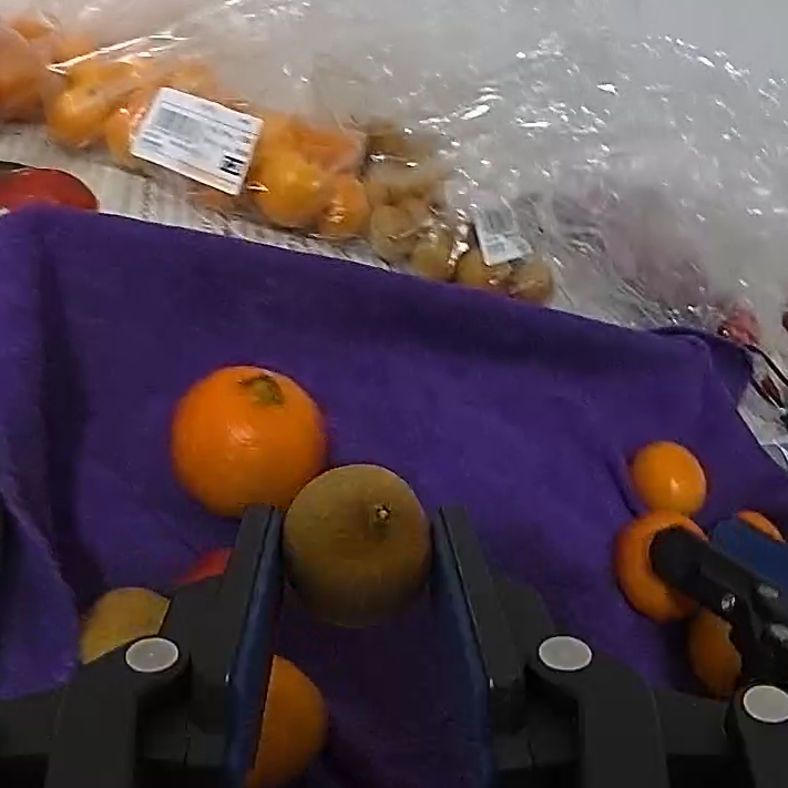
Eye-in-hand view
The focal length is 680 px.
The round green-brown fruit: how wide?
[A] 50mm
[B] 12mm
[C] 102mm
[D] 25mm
[D] 25mm
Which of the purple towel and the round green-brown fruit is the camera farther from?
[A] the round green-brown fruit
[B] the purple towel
[B] the purple towel
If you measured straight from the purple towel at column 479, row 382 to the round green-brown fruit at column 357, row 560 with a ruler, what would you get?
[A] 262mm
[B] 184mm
[B] 184mm
